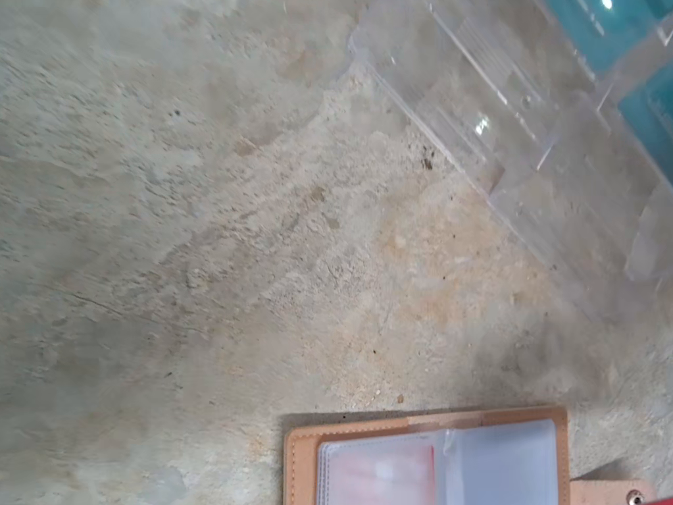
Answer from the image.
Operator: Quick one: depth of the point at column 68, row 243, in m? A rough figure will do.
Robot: 0.17 meters or so.
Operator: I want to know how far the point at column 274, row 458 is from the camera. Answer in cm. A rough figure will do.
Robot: 18 centimeters, roughly.
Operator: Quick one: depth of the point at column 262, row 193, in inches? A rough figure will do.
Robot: 8 inches.
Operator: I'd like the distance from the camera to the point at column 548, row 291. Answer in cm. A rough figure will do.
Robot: Depth: 24 centimeters.
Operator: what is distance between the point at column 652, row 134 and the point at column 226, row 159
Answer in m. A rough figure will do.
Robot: I'd say 0.20 meters.
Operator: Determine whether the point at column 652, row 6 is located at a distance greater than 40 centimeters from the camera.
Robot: No.
